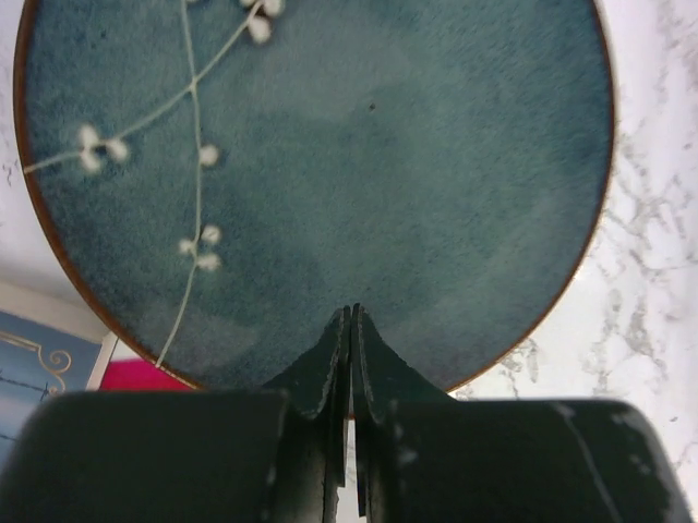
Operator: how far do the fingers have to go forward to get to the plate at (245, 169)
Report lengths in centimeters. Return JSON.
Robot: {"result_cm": 5.1}
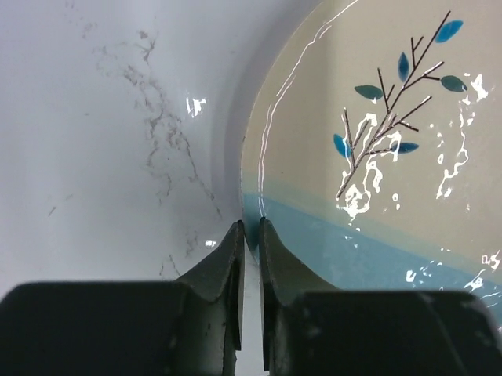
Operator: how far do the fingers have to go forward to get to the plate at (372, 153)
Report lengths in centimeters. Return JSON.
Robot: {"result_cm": 2.6}
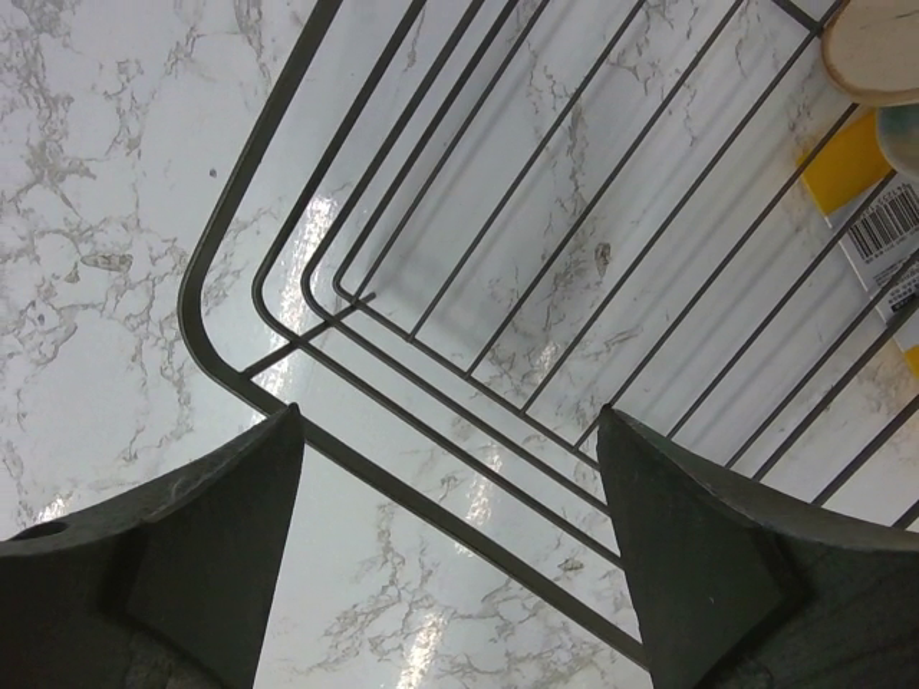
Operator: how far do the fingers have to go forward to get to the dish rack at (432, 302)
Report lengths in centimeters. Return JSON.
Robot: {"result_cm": 10.7}
